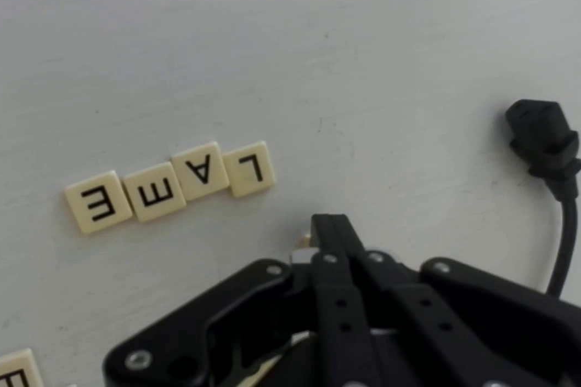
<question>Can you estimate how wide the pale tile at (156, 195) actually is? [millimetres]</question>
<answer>Something like 19 mm.</answer>
